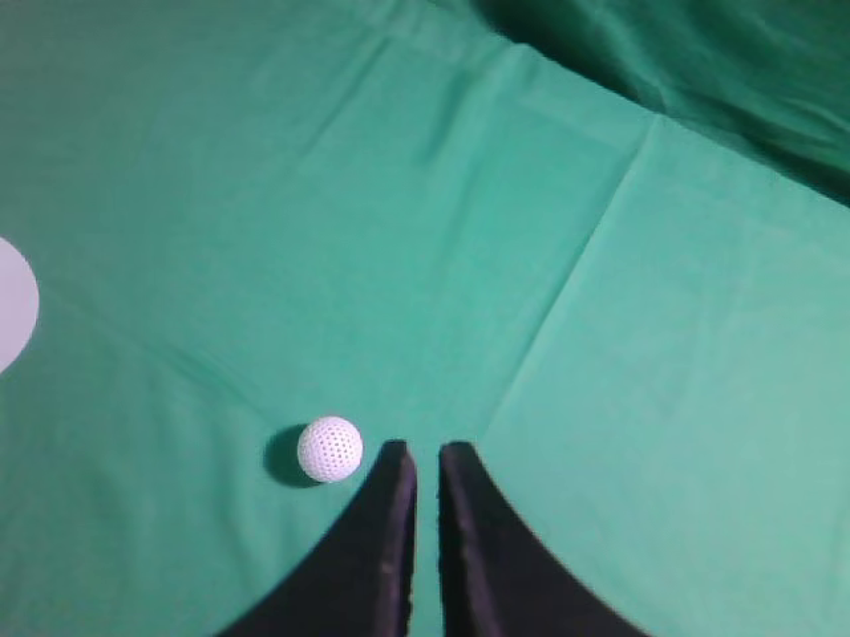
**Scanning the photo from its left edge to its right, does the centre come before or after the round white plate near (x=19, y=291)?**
after

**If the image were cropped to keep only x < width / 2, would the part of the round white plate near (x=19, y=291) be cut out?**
no

